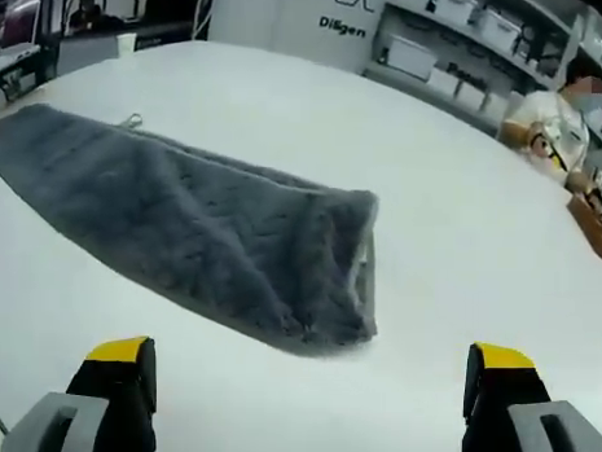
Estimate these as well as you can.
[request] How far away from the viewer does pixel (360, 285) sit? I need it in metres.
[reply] About 0.214 m.
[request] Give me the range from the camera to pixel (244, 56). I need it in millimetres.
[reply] It's about 792 mm away.
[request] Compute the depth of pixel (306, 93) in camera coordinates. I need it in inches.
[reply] 22.6 in or so.
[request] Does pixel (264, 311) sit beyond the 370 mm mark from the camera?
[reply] no
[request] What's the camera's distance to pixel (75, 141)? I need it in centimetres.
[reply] The camera is 26.7 cm from pixel (75, 141).
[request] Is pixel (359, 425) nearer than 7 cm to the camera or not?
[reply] no
